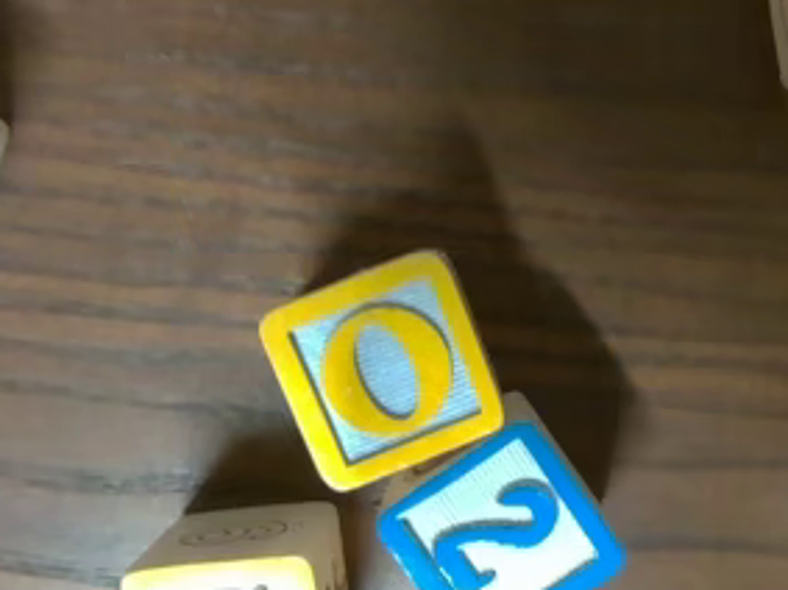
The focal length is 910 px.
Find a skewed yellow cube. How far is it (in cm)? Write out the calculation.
Pixel: (374, 346)
Edge pixels: (289, 409), (475, 333)
Size in the image = √((475 − 289)² + (409 − 333)²) = 201 px
True size ≈ 3.0 cm
Depth = focal length × true size / size in the image = 910 × 3.0 / 201 = 13.6 cm
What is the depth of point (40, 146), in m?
0.156
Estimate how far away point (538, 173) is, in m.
0.162
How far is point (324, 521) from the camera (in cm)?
16.1
